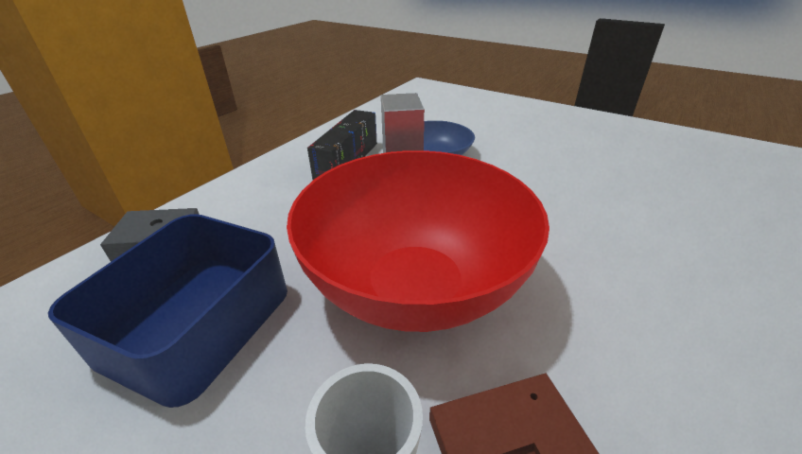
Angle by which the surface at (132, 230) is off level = 0°
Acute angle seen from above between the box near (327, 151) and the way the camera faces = 21°
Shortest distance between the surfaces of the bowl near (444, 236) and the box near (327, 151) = 8.6 cm
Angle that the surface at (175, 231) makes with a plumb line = 0°
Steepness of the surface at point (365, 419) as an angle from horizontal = 82°
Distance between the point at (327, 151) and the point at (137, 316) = 24.2 cm
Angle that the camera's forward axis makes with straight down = 53°
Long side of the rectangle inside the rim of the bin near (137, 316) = 11.9 cm
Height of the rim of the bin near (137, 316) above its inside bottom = 5.1 cm
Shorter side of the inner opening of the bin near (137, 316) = 9.7 cm
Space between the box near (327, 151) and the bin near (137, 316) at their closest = 15.5 cm
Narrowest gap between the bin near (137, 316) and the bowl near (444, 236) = 1.7 cm
